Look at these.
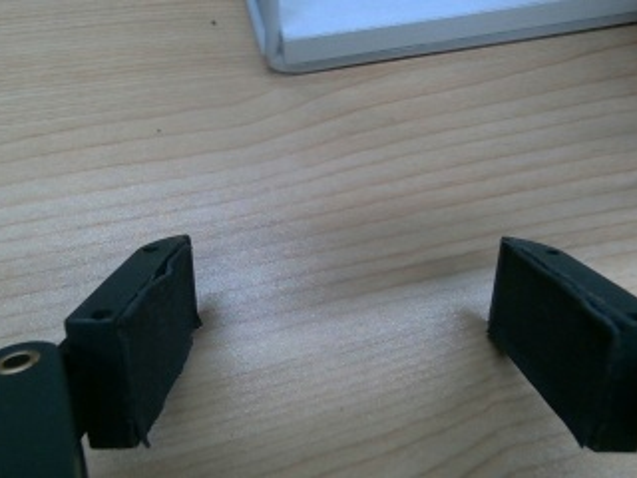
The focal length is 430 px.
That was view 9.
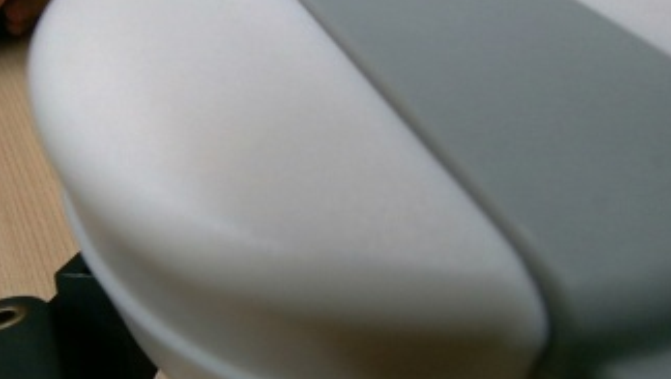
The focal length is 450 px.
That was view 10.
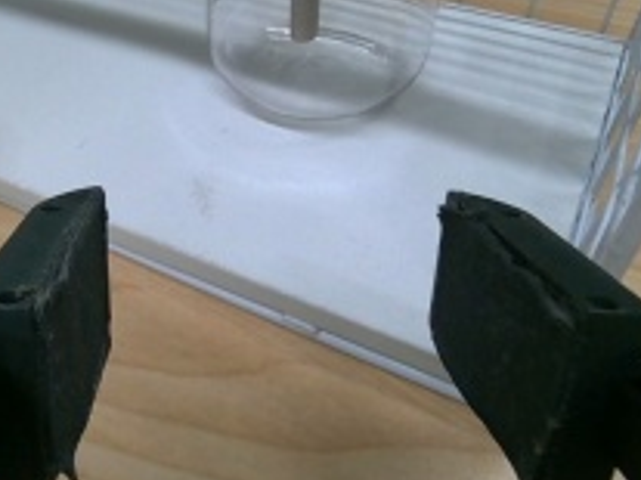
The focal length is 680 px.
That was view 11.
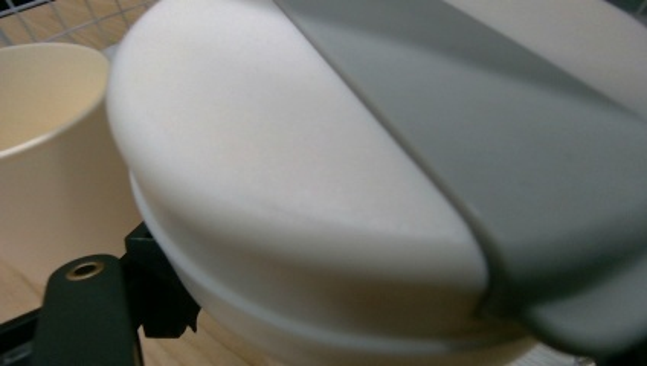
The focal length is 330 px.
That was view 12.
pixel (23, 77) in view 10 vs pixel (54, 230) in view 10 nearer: pixel (54, 230) in view 10
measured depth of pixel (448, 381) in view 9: 10.0 centimetres
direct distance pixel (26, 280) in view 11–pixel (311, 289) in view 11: 10.6 centimetres
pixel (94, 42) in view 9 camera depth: 15.3 centimetres
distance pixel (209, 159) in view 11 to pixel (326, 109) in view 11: 3.9 centimetres
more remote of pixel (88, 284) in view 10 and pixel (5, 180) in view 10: pixel (5, 180) in view 10
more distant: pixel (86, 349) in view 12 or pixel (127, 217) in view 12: pixel (127, 217) in view 12
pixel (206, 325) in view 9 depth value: 10.5 centimetres
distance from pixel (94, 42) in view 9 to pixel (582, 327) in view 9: 17.1 centimetres
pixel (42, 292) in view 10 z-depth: 15.4 centimetres
